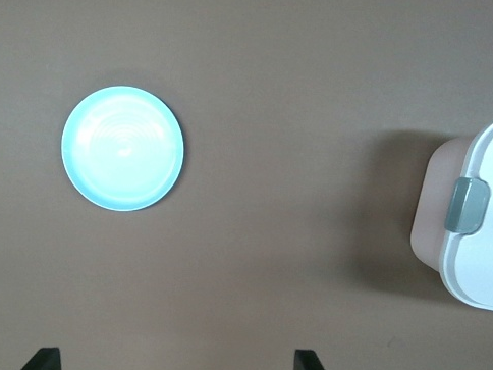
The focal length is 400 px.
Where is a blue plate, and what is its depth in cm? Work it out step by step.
Location: (122, 137)
Opposite edges: (122, 87), (122, 210)
Span in pixels = 210 - 87 = 123 px
Actual span ≈ 18.3 cm
Distance = focal length · actual span / span in pixels = 400 · 18.3 / 123 = 59.5 cm
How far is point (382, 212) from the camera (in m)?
0.61
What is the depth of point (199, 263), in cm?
63.3
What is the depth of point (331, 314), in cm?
64.0
